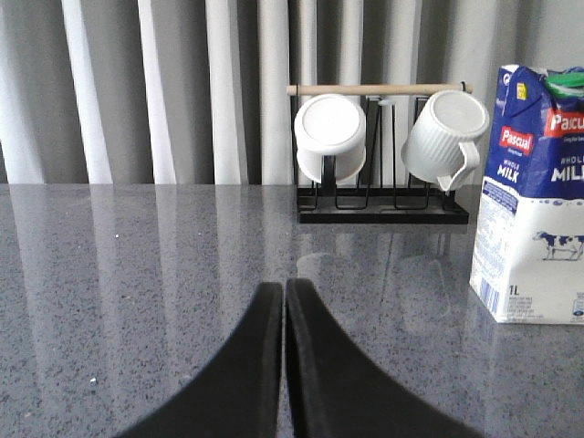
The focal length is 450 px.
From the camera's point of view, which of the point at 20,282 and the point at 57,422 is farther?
the point at 20,282

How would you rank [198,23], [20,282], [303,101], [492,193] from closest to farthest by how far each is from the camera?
[492,193] → [20,282] → [303,101] → [198,23]

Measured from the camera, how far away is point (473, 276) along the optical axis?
0.417 metres

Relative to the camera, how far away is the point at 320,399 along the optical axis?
66 millimetres

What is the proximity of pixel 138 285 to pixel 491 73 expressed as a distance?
615 millimetres

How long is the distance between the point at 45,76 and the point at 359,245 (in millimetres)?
599

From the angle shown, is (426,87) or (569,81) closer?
(569,81)

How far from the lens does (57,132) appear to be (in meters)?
0.785

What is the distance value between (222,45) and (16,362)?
20.63 inches

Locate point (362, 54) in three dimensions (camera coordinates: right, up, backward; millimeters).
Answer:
(111, 230, -713)

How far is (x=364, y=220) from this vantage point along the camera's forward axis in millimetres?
587

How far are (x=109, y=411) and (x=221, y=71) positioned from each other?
545mm

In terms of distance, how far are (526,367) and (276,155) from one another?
51.9 centimetres

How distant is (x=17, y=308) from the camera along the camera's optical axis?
0.389 m

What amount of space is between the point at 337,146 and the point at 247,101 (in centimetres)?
28.2

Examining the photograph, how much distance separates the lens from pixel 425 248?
1.669 feet

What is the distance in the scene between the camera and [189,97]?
751mm

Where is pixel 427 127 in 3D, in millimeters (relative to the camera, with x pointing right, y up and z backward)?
(160, 85, -533)

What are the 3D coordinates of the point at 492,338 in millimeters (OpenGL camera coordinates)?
(152, -107, -344)

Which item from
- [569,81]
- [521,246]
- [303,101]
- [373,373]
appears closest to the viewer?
[373,373]

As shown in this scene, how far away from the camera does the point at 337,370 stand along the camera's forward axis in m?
0.073

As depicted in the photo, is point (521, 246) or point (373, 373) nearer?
point (373, 373)

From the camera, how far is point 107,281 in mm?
435
